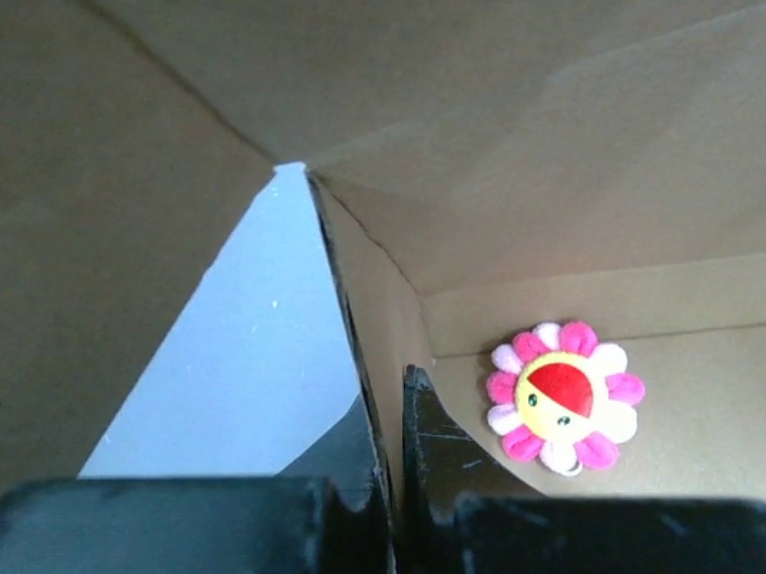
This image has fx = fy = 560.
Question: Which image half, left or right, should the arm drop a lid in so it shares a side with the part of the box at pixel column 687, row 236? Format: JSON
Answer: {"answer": "right"}

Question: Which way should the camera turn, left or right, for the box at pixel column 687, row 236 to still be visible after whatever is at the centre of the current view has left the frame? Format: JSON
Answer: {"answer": "right"}

